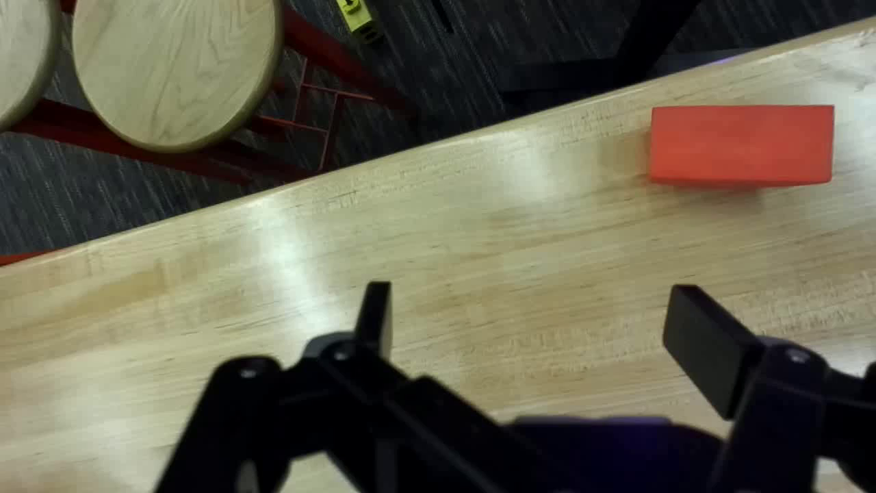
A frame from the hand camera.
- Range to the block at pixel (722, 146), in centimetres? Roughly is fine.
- 25 centimetres or so.
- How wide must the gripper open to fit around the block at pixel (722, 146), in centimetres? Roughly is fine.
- 4 centimetres wide.
